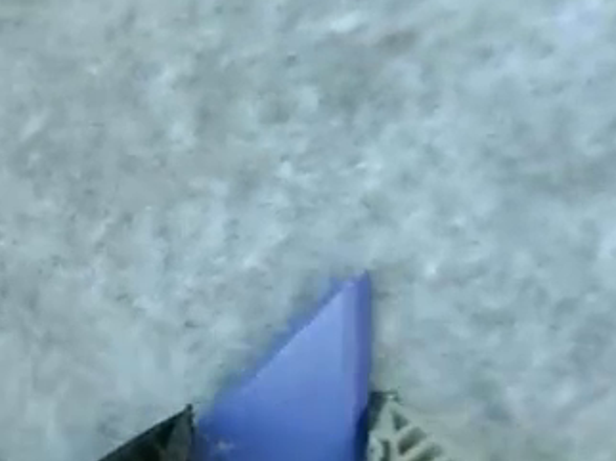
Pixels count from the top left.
> How far is the spot at [527, 341] from where the picture was taken?
106 mm
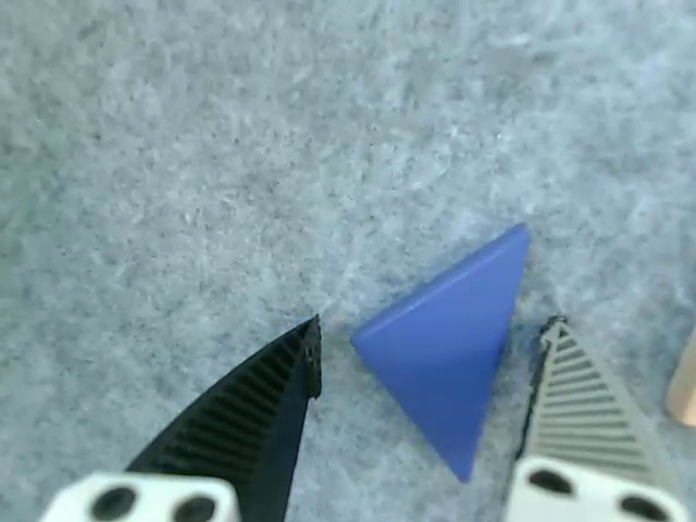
> How far is the spot at [648, 109] from where the picture was taken?
99 mm
